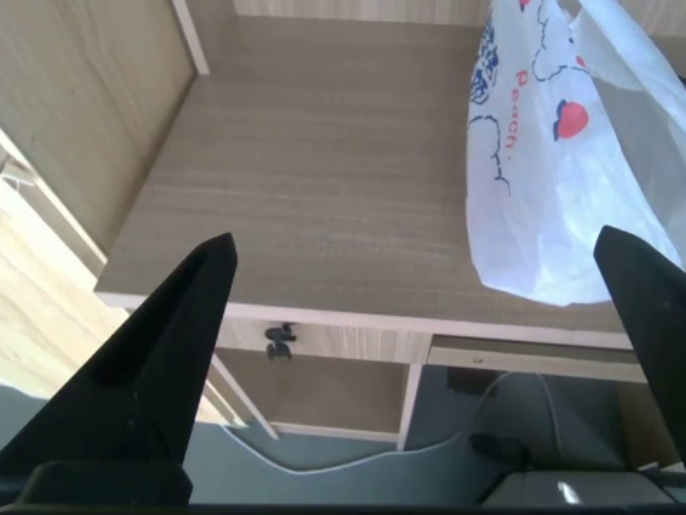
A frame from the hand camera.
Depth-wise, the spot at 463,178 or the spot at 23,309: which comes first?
the spot at 463,178
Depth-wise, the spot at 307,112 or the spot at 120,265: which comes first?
the spot at 120,265
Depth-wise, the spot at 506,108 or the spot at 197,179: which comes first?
the spot at 506,108
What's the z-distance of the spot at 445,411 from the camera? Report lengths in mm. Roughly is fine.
The camera is 1036 mm from the spot at 445,411.
